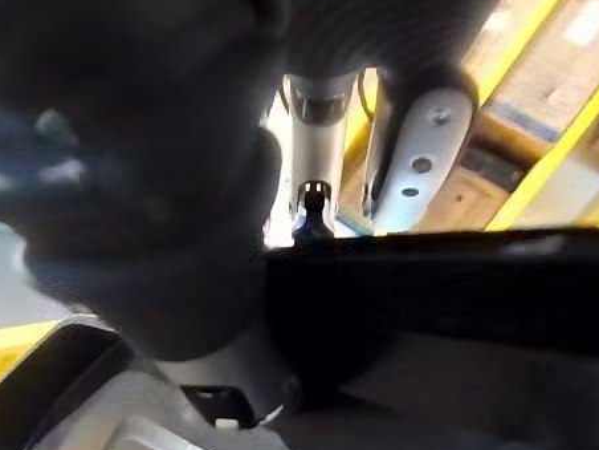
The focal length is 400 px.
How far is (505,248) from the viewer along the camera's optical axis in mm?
70

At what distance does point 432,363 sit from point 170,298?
61mm

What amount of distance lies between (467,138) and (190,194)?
83mm

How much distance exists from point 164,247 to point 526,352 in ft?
0.227

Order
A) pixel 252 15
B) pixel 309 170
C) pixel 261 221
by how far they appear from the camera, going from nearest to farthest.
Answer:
pixel 252 15
pixel 261 221
pixel 309 170

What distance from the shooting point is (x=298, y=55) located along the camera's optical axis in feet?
0.292

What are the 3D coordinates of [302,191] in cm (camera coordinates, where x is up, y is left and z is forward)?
(1.2, -0.1, 15.2)

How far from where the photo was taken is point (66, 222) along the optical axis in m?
0.060

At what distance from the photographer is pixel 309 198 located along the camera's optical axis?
150mm

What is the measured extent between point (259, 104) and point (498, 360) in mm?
67

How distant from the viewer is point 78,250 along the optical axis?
64 mm

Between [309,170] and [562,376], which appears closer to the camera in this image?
[562,376]

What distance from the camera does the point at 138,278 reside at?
2.62 inches

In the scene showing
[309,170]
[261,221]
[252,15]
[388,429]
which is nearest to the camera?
[252,15]

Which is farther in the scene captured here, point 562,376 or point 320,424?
point 320,424

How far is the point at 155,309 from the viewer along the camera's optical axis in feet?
0.238

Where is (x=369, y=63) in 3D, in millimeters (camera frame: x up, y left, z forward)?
(34, -15, 92)

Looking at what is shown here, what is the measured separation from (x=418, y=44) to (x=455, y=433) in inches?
3.62

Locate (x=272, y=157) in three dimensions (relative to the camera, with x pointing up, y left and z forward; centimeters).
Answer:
(1.2, 0.5, 7.4)

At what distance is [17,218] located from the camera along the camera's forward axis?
2.40 inches

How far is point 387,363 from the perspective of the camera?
98 millimetres

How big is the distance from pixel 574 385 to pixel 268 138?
71 millimetres

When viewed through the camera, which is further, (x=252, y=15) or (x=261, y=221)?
(x=261, y=221)
